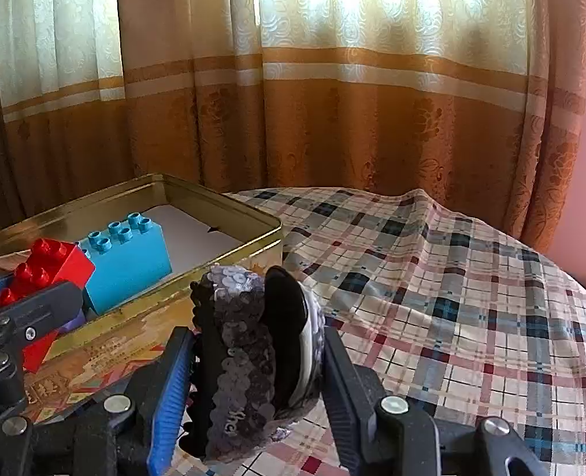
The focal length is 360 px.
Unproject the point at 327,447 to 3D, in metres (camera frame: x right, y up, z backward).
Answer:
(0.021, -0.110, -0.163)

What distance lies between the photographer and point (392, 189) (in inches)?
26.65

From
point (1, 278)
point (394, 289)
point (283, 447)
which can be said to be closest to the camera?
point (1, 278)

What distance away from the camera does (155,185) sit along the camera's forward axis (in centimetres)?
37.7

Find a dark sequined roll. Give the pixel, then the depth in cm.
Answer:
(243, 361), 10.3 cm

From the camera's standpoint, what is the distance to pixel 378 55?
0.58 meters

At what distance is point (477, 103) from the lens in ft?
1.84

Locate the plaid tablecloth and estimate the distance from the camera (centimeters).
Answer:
[451,309], 25.9 centimeters

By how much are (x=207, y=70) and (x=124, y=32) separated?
206mm

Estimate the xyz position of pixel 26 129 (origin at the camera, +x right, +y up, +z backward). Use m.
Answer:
(-0.976, 0.418, -1.005)

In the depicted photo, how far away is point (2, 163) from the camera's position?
111.8cm

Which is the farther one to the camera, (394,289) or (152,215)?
(152,215)

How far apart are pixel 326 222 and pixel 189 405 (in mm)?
298

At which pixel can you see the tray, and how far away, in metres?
(225, 207), 0.326 metres

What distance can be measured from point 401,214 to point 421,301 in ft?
0.48

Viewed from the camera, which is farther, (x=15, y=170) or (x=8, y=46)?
(x=15, y=170)

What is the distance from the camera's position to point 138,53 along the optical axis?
2.041 ft

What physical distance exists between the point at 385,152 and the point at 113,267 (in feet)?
1.89

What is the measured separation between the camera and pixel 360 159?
2.170 feet

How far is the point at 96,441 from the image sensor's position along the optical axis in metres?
0.06
